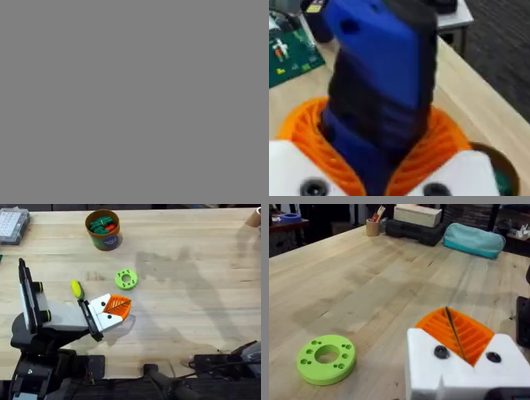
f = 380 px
far object the spot at <508, 80> vs the spot at <296, 98>	the spot at <508, 80>
estimated depth of the spot at <443, 82>	84.0 cm
camera-to-spot at <298, 78> distance	88.0 cm
the spot at <482, 87> vs the spot at <509, 9> nearer	the spot at <482, 87>
